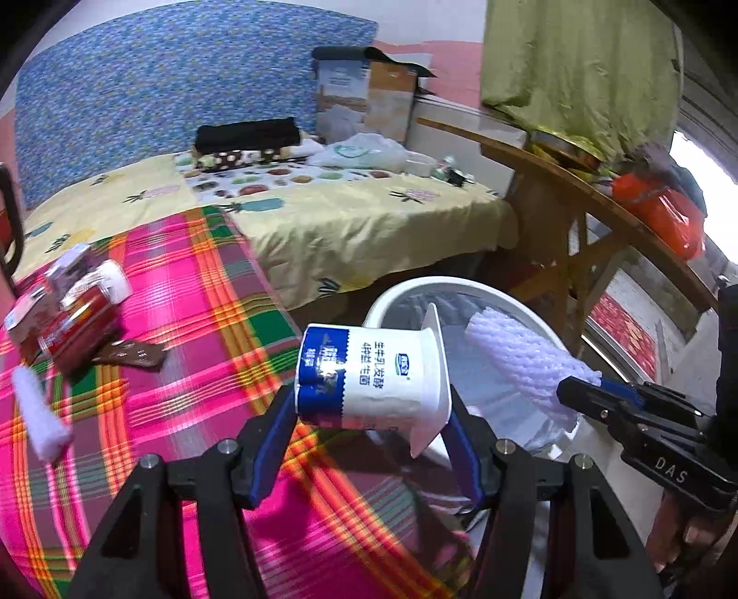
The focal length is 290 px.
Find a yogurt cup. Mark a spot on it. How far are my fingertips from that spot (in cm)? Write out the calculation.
Where the fingertips would meet: pixel (364, 391), depth: about 13.1 cm
Yogurt cup: pixel (362, 379), depth: about 10.9 cm
Forward = object depth - fingertip depth = 10.9 - 13.1 = -2.2 cm
Right of the fingertips: about -0.1 cm
Down from the fingertips: about -1.1 cm
Distance = sqrt(forward^2 + right^2 + down^2) = sqrt((-2.2)^2 + (-0.1)^2 + (-1.1)^2) = 2.5 cm
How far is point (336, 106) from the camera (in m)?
1.066
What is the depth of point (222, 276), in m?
0.283
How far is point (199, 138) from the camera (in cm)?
77.8
